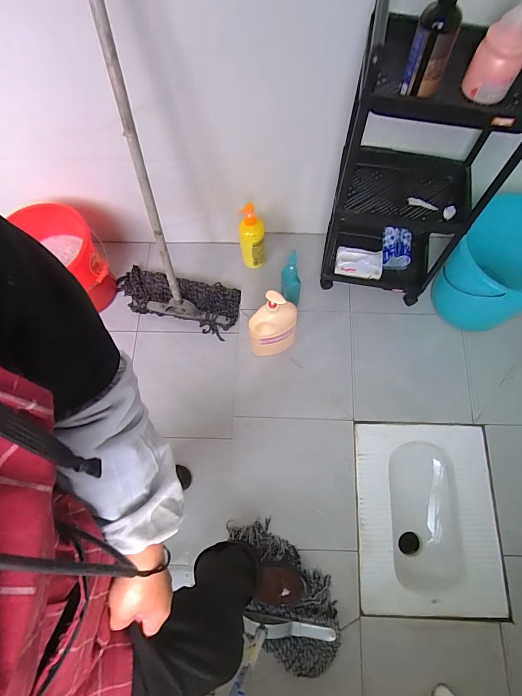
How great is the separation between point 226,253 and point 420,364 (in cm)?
91.3

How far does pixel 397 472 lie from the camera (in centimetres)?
105.2

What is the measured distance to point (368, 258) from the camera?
46.78 inches

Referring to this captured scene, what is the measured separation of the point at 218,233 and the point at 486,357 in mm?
1094

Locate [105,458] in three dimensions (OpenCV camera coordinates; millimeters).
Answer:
(-139, 104, 305)

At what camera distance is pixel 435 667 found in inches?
29.72

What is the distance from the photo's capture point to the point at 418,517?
1005mm

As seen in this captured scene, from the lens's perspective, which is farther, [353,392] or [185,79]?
[353,392]

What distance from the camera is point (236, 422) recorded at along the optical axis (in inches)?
43.71

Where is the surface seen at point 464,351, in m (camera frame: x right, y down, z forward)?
(0.716, 0.022, 1.155)

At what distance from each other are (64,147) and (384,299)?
110.6 cm

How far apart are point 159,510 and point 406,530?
3.304 feet

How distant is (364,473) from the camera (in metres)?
0.999

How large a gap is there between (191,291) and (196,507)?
2.515ft

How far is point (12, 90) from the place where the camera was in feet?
3.333

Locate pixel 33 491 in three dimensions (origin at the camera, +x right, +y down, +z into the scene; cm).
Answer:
(-9.3, 6.1, 13.9)

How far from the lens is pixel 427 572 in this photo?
89.1 cm

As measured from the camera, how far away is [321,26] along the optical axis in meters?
0.792

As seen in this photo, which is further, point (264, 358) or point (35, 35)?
point (264, 358)

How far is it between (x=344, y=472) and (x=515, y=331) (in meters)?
0.769

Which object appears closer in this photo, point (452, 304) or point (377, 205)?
point (377, 205)
